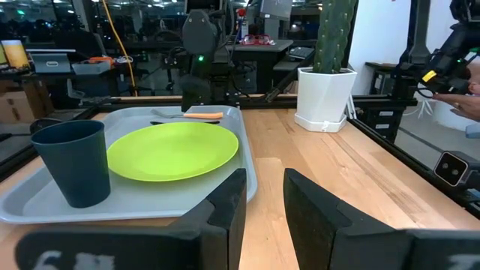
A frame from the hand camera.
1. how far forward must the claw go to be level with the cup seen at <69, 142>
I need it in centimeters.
16.7
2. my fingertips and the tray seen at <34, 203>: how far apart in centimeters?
39.2
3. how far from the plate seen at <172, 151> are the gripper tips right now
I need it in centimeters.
40.4
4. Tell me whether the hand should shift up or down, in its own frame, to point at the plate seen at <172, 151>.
down
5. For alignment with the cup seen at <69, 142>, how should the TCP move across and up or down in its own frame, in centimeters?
left by 21.4, then down by 4.8
